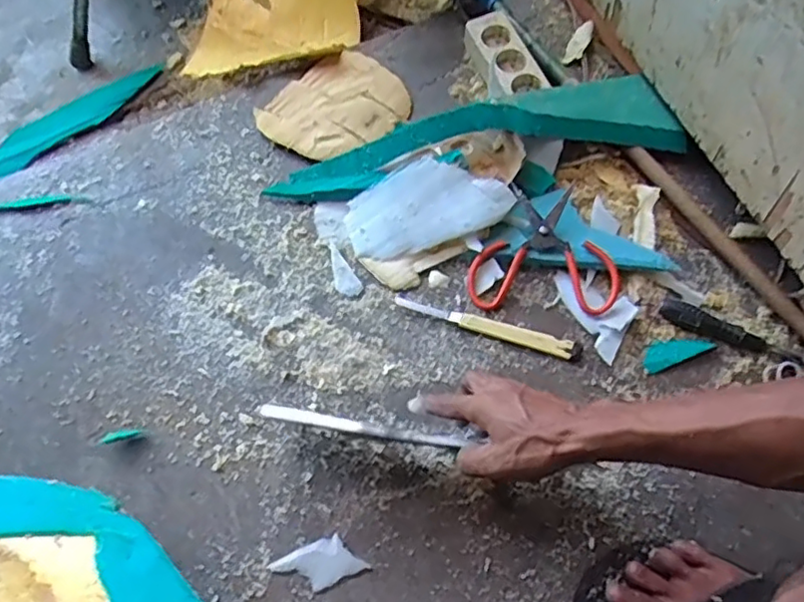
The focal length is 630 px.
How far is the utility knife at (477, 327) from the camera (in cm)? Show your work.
Opposite edges: (394, 301), (578, 353)
True size across the view ≈ 20.9 cm
Size in pixels = √((578 - 394)² + (353 - 301)²) = 191 px
Distance = focal length · true size / size in pixels = 630 · 20.9 / 191 = 68.9 cm
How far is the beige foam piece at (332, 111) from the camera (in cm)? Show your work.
Opposite edges: (278, 145), (390, 70)
True size across the view ≈ 17.2 cm
Size in pixels = √((390 - 278)² + (145 - 70)²) = 135 px
Distance = focal length · true size / size in pixels = 630 · 17.2 / 135 = 80.3 cm
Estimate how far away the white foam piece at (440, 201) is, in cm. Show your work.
Opposite edges: (349, 240), (506, 183)
True size across the view ≈ 18.9 cm
Size in pixels = √((506 - 349)² + (240 - 183)²) = 167 px
Distance = focal length · true size / size in pixels = 630 · 18.9 / 167 = 71.3 cm
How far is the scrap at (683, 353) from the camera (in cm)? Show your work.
Opposite edges: (645, 371), (714, 342)
True size across the view ≈ 8.0 cm
Size in pixels = √((714 - 645)² + (371 - 342)²) = 75 px
Distance = focal length · true size / size in pixels = 630 · 8.0 / 75 = 67.2 cm
